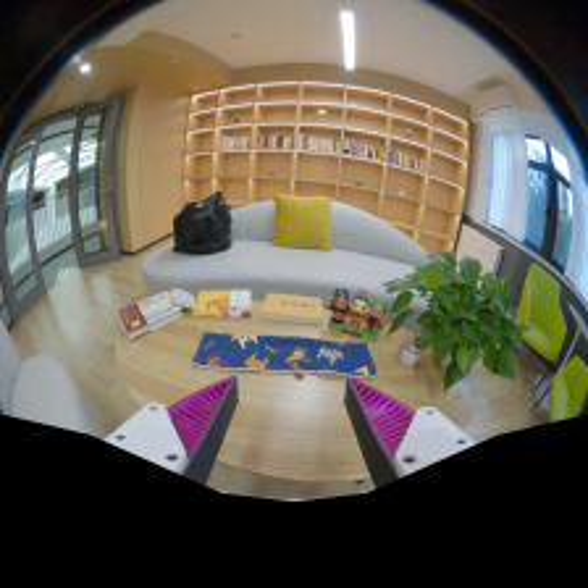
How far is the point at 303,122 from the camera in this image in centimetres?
228.9

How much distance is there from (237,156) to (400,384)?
3193 mm

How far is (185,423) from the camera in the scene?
88mm

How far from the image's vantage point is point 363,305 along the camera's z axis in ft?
2.245

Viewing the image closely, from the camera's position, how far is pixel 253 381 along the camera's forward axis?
52.2 cm

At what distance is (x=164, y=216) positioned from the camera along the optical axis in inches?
98.84

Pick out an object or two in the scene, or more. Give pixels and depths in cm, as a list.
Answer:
- round wooden counter [290,408]: 46.7 cm
- sofa [276,258]: 133.9 cm

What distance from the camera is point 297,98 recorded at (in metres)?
1.973

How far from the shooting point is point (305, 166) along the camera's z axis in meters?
2.633

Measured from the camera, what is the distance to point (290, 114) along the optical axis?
226.7 cm

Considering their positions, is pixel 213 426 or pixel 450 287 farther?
pixel 450 287

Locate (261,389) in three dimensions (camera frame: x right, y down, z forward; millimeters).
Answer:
(-78, 227, 505)

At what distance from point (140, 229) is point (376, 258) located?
2.514 metres

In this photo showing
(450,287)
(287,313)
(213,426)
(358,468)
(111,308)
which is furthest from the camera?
(111,308)

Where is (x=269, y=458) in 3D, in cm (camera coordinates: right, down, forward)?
(-4.9, 31.7, 35.5)

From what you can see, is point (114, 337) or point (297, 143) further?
point (297, 143)

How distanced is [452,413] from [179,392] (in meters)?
0.699

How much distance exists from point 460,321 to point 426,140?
112.91 inches
